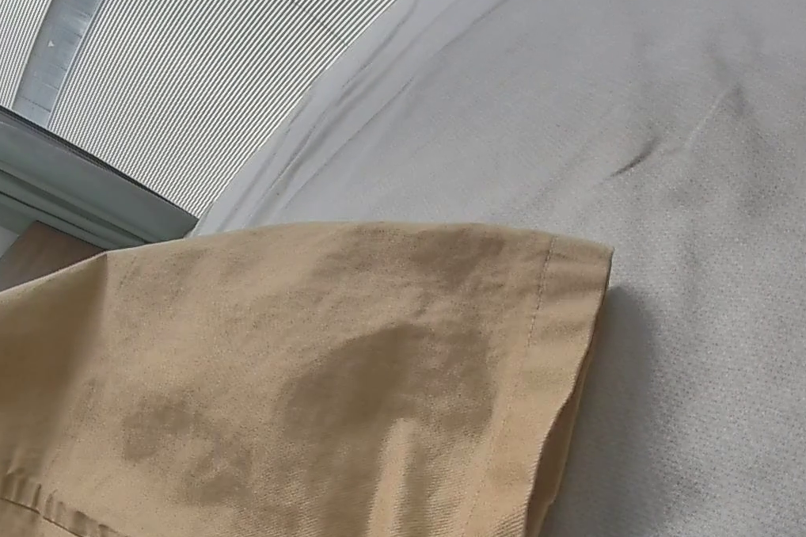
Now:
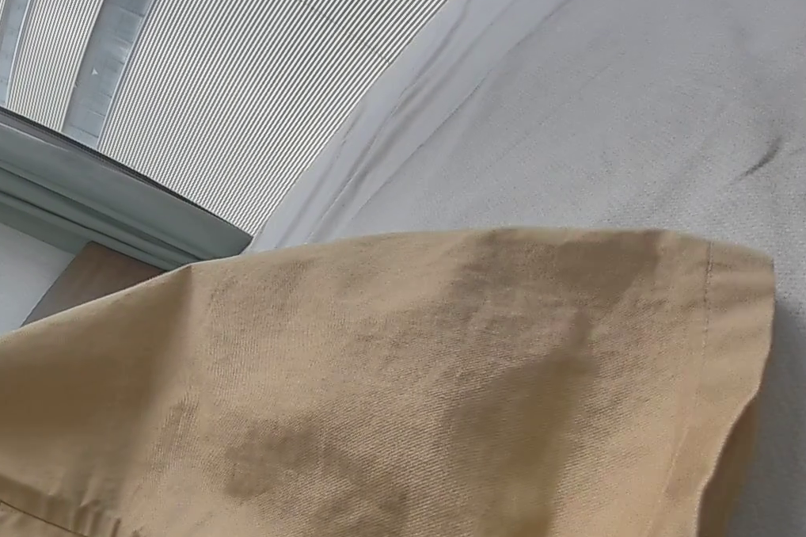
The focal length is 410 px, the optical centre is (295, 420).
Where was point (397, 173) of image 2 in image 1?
[326, 164]
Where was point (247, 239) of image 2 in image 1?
[192, 222]
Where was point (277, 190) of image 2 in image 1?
[224, 173]
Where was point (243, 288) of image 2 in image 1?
[146, 275]
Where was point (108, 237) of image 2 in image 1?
[52, 216]
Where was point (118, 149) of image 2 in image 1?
[68, 125]
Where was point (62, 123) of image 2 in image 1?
[13, 97]
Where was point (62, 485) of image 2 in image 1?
out of view
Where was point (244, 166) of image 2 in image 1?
[192, 149]
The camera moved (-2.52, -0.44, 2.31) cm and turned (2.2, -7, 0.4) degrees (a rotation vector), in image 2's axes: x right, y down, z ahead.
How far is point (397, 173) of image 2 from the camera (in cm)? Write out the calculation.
Same point in image 1: (326, 164)
Lens distortion: too large to triangulate
Depth by eye ≈ 38.3 cm
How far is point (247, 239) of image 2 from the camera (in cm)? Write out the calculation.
Same point in image 1: (192, 222)
Lens distortion: too large to triangulate
Depth by eye ≈ 125.1 cm
